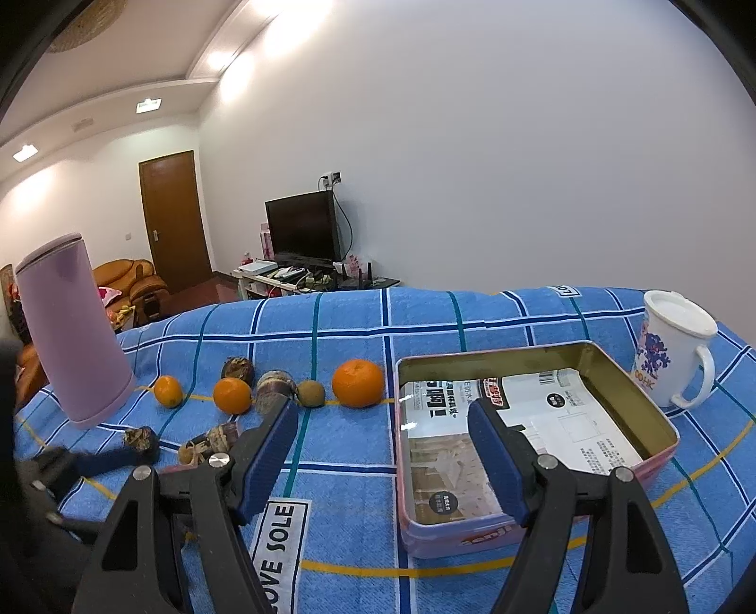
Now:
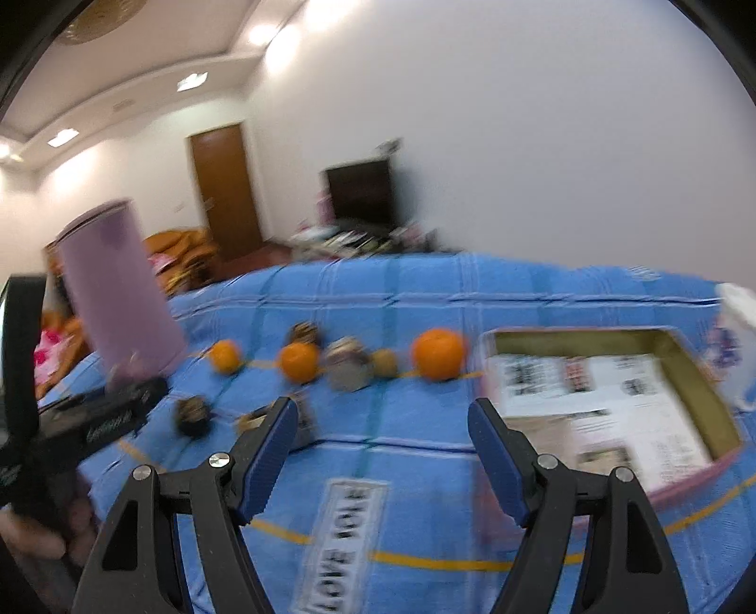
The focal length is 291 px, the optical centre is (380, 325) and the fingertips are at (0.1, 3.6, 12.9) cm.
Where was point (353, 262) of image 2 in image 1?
[285, 299]
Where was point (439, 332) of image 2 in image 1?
[358, 362]
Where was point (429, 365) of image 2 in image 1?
[348, 393]
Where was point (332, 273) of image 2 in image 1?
[266, 309]
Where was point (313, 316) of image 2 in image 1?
[248, 350]
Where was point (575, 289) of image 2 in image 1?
[493, 313]
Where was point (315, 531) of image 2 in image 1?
[255, 543]
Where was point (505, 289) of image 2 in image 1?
[423, 318]
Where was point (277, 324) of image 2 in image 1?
[215, 358]
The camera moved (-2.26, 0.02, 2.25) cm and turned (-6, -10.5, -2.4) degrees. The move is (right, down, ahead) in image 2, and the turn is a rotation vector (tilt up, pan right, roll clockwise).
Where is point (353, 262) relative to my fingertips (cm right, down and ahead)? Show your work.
Same point in image 1: (285, 299)
Lens distortion: too large to triangulate
Depth by eye: about 33.9 cm
Right of the camera: about -3.3 cm
Down from the camera: about -7.4 cm
Offset = (right, down, depth) - fingertips = (-3.3, -7.4, 33.9) - (0.1, 3.6, 12.9) = (-3.4, -11.0, 21.0) cm
Between the fingers? no
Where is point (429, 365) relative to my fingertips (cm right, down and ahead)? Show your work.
Same point in image 1: (348, 393)
Lens distortion: small
Without the rotation = (348, 393) rotated by (6, 10.5, 2.4) degrees = (399, 361)
Disparity in x = 399 - 429 = -30 px
Pixels from centre = 399 - 380 = 19 px
Depth = (focal length * move right - pixels from centre * move ahead) / disparity = (291 * (-2.26) - 19 * 2.25) / (-30) = (-657.66 - 42.75) / (-30) = -700.41 / (-30) = 23.3 cm
Right of the camera = (x - centre x) * depth / focal length = (429 - 380) * 23.3 / 291 = 3.9 cm
Down from the camera = (y - centre y) * depth / focal length = (365 - 325) * 23.3 / 291 = 3.2 cm
Offset = (right, down, depth) - fingertips = (3.9, 3.2, 23.3) - (0.1, 3.6, 12.9) = (3.8, -0.4, 10.4) cm
Between the fingers? no
